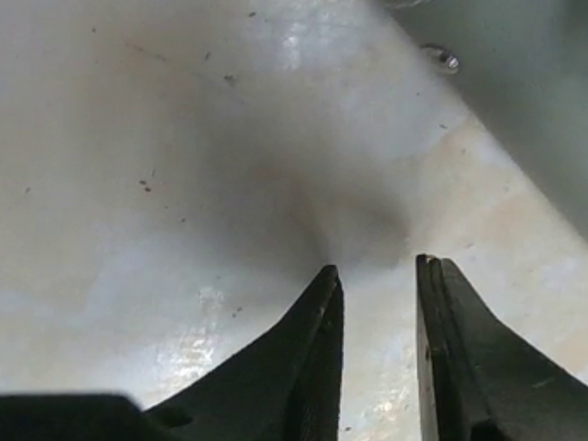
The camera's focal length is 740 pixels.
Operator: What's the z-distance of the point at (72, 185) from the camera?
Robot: about 12.2 cm
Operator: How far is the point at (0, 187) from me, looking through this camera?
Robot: about 11.9 cm
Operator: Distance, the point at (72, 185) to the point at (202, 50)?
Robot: about 3.0 cm
